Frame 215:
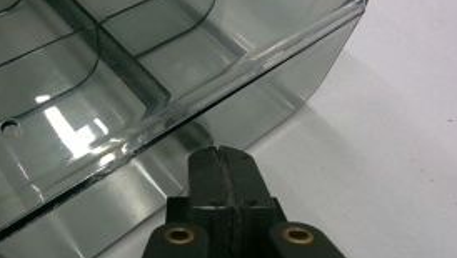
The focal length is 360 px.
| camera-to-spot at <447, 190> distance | 13.8 cm |
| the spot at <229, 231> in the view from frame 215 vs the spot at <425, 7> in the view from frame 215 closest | The spot at <229, 231> in the view from frame 215 |
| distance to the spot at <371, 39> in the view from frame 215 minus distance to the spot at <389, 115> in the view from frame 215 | 2.8 cm |
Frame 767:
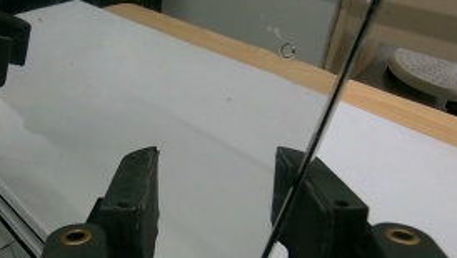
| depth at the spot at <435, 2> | 123.1 cm |
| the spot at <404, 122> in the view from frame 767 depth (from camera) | 38.3 cm |
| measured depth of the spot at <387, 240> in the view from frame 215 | 12.3 cm |
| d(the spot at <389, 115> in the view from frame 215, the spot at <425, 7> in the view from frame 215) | 8.5 cm |
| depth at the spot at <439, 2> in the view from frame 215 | 21.0 cm |
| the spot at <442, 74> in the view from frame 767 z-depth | 165.1 cm |
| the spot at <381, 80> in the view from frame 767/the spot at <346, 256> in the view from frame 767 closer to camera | The spot at <346, 256> in the view from frame 767 |
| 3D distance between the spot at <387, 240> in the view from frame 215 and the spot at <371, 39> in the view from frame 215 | 10.1 cm |
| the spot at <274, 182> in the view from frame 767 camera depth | 8.5 cm |
